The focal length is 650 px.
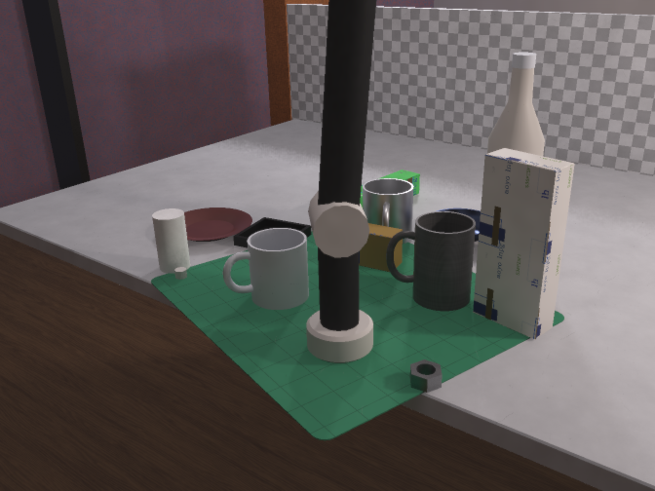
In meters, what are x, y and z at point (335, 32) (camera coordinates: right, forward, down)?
(0.008, 0.608, -0.200)

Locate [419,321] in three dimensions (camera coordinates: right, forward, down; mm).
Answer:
(116, 814, 96)

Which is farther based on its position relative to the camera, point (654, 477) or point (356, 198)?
point (356, 198)

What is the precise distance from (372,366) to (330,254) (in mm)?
142

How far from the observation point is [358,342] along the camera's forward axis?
726mm

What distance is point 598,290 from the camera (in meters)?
0.879

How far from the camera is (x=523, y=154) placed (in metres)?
0.741

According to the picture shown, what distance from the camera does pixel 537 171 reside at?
0.701 metres

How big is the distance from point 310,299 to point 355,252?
0.208 meters

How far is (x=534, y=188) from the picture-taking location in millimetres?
709

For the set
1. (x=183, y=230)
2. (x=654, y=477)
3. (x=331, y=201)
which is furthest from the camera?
(x=183, y=230)

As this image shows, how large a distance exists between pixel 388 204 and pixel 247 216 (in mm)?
270

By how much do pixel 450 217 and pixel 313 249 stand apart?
0.823 feet

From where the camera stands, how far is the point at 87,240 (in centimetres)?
108.4

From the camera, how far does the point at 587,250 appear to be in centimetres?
99.8

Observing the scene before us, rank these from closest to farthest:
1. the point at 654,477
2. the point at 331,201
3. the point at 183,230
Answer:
1. the point at 654,477
2. the point at 331,201
3. the point at 183,230

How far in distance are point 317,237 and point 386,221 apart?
319 mm

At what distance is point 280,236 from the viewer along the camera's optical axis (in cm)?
88.9

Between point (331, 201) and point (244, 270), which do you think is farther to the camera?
point (244, 270)

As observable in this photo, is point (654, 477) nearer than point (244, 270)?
Yes

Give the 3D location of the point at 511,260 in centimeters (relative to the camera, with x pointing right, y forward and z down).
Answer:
(21.6, 76.1, 1.8)

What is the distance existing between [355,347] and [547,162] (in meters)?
0.295

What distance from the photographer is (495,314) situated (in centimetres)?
80.3
